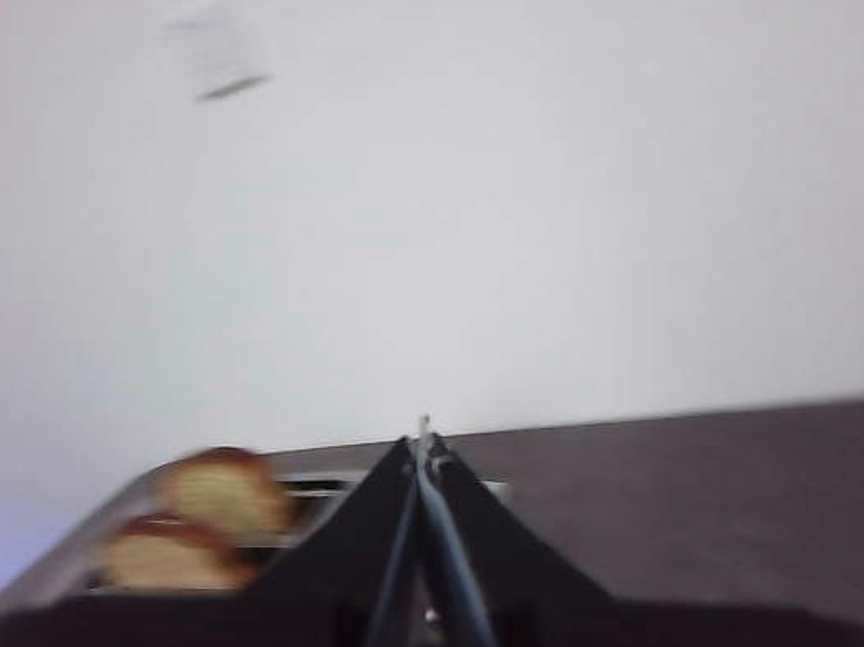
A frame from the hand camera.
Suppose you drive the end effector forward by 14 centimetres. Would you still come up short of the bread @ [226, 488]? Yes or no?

yes

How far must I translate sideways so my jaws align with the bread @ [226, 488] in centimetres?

left 13.2 centimetres

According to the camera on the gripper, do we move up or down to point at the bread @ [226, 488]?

down

